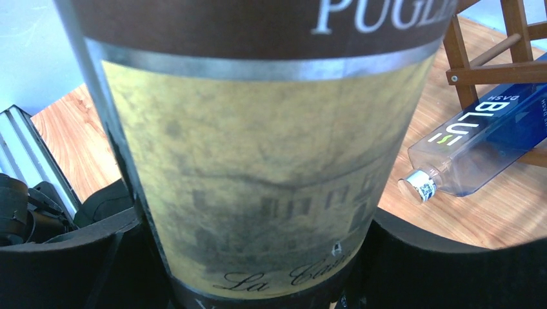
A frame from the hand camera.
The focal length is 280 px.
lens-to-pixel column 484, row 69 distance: 311 mm
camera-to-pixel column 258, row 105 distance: 44 mm
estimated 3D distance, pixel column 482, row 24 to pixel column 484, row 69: 275 mm
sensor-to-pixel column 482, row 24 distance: 500 mm
